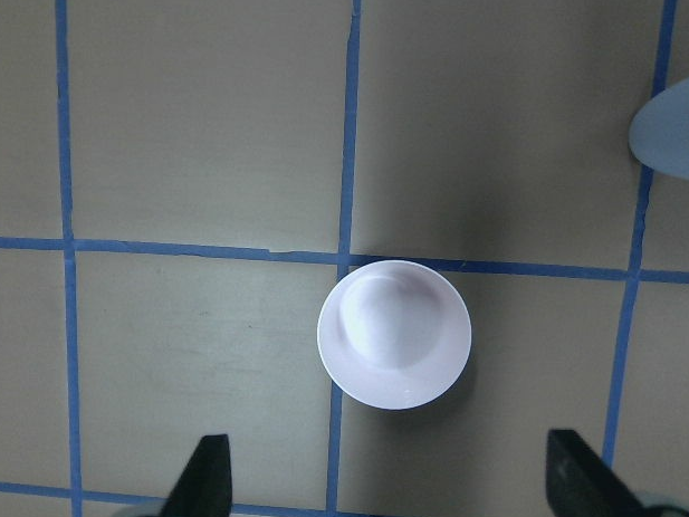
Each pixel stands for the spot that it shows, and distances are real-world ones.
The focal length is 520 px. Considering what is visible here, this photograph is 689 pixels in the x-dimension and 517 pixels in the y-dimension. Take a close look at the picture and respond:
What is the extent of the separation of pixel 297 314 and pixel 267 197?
104mm

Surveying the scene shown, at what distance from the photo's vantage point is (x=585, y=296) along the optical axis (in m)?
0.434

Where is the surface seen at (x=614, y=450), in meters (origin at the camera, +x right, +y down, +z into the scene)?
(0.237, 0.168, 0.453)

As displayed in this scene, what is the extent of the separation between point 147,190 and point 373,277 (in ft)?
0.676

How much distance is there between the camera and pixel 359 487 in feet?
1.550

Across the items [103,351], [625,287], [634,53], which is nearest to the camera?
[634,53]

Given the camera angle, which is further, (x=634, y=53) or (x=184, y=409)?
(x=184, y=409)

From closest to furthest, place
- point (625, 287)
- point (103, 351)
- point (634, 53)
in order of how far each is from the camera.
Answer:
point (634, 53), point (625, 287), point (103, 351)

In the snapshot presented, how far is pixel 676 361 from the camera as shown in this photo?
43.8cm

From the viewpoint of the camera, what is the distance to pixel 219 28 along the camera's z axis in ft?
1.371

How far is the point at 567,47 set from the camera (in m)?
0.405

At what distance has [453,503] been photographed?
0.469 metres

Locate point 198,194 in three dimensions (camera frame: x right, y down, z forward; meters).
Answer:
(-0.124, -0.054, 0.440)

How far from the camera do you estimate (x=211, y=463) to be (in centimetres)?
12.8

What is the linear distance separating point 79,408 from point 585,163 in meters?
0.492

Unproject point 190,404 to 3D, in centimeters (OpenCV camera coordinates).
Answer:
(-14.0, 13.3, 47.0)

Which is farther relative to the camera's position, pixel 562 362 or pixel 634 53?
pixel 562 362

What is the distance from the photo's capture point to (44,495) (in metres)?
0.493

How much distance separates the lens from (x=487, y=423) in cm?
45.6

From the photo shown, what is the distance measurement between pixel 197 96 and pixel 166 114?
3.0 cm

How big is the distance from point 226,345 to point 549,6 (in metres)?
0.385

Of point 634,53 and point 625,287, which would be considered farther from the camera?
point 625,287

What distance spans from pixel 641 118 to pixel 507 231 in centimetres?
12.8
